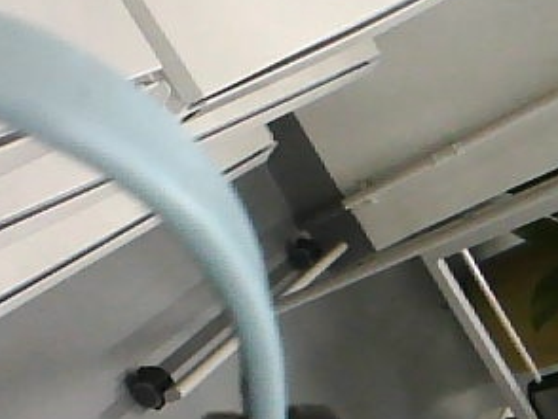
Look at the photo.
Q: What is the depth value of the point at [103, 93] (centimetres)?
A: 8.7 centimetres
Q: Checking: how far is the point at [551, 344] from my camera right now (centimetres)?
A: 191.7 centimetres
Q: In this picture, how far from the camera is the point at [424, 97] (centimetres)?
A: 165.1 centimetres
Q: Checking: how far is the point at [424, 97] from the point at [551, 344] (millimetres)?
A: 614 millimetres
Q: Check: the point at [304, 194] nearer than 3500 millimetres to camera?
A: Yes
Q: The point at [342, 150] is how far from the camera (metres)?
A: 1.765 metres
